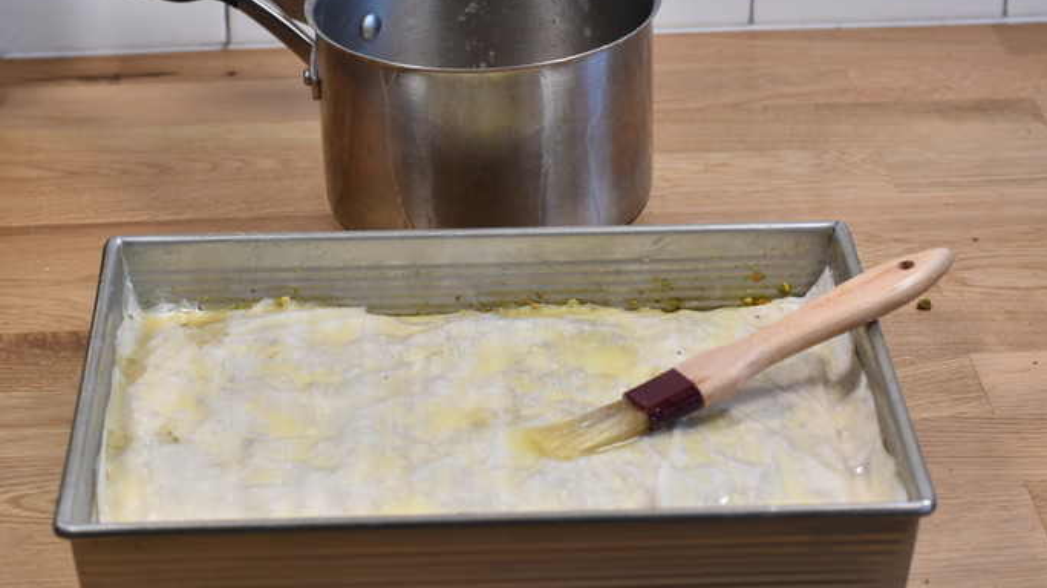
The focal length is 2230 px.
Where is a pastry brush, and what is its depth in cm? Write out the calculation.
Position in the image: (746, 359)
Opposite edges: (544, 454), (951, 254)
Span in pixels = √((951 - 544)² + (454 - 254)²) = 453 px
True span ≈ 18.5 cm
Distance from the camera = focal length · true span / span in pixels = 2230 · 18.5 / 453 = 91.1 cm
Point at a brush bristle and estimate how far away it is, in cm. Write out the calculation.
Position in the image: (591, 431)
Opposite edges: (536, 446), (646, 417)
Span in pixels = √((646 - 536)² + (446 - 417)²) = 114 px
True span ≈ 4.6 cm
Distance from the camera = focal length · true span / span in pixels = 2230 · 4.6 / 114 = 90.0 cm
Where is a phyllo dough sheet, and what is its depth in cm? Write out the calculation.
Position in the image: (464, 415)
Opposite edges: (109, 409), (874, 421)
Span in pixels = √((874 - 109)² + (421 - 409)²) = 765 px
True span ≈ 31.4 cm
Distance from the camera = focal length · true span / span in pixels = 2230 · 31.4 / 765 = 91.5 cm
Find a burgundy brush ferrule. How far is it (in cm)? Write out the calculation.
Position in the image: (666, 397)
Opposite edges: (626, 400), (703, 397)
Span in pixels = √((703 - 626)² + (400 - 397)²) = 77 px
True span ≈ 3.1 cm
Distance from the camera = focal length · true span / span in pixels = 2230 · 3.1 / 77 = 89.8 cm
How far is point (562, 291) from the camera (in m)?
0.981
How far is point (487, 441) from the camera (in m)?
0.900
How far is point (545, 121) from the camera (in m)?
1.024
